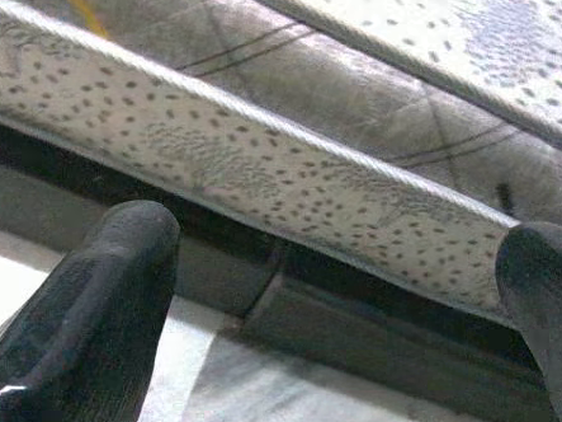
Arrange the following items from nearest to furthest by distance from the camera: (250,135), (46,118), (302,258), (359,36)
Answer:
(359,36)
(250,135)
(46,118)
(302,258)

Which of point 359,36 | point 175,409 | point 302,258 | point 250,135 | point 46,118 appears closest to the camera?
point 359,36

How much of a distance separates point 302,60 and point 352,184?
9.9 cm

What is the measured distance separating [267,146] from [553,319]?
11.52 inches

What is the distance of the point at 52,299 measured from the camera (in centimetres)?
6.6

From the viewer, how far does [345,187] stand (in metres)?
0.374

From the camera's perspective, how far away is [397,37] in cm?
31.9

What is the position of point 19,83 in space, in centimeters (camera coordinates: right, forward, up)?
(-19.2, 38.8, 9.4)

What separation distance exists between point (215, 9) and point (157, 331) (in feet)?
0.840

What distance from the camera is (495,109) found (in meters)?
0.317

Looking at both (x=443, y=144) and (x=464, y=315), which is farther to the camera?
(x=464, y=315)

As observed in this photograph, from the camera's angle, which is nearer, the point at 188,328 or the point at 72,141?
the point at 72,141

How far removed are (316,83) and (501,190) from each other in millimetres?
144

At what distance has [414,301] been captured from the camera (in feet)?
1.592

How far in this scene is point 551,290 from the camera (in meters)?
0.081

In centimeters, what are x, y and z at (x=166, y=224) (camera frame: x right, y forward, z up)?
(-2.1, 9.7, -0.2)

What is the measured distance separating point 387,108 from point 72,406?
28.7 cm

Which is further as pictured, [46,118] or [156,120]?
[46,118]

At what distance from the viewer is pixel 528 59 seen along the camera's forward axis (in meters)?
0.345

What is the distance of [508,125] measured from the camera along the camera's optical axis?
1.041ft

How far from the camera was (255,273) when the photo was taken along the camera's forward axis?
0.488 metres

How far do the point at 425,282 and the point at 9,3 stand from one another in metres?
0.383

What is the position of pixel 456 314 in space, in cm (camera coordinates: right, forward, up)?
(16.9, 49.0, -10.0)
